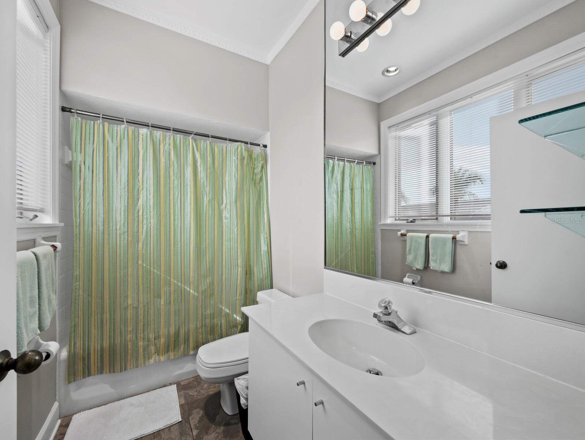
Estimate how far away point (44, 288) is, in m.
1.030
